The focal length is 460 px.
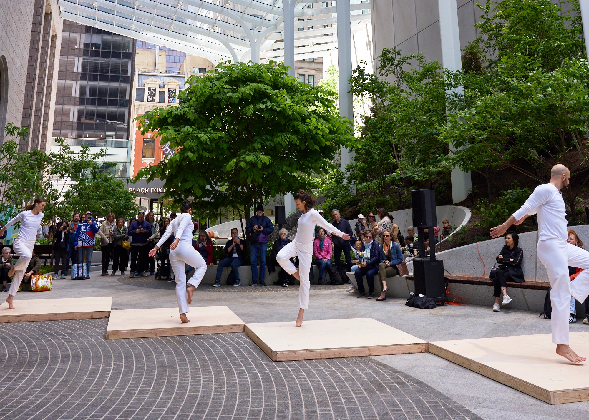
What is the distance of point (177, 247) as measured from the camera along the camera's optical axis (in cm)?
705

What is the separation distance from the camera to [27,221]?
8758mm

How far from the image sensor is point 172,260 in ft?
23.4

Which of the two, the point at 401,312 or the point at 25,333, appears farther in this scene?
the point at 401,312

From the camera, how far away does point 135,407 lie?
12.2 ft

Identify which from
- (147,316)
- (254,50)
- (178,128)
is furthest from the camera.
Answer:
(254,50)

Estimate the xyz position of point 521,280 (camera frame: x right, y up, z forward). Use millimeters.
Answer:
(4114, -1288, 8430)

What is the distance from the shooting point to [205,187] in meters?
13.9

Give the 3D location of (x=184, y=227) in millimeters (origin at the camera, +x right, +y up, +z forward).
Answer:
(-1690, -263, 7148)

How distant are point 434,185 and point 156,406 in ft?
56.6

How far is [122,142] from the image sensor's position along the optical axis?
5797 centimetres

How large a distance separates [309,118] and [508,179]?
25.3ft

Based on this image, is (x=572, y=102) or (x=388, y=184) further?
(x=388, y=184)

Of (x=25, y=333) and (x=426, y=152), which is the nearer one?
(x=25, y=333)

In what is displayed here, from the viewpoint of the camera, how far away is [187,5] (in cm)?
3180

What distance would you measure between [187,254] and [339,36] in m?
19.4

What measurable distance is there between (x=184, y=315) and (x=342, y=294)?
531 centimetres

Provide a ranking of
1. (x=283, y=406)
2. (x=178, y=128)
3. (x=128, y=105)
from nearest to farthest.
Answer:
(x=283, y=406) < (x=178, y=128) < (x=128, y=105)

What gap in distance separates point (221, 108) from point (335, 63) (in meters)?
43.2

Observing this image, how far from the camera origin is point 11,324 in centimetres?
746

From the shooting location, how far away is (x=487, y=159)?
11430mm

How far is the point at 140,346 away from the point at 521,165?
48.2 ft

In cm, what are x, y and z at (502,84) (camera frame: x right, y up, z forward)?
(538, 324, 1202)
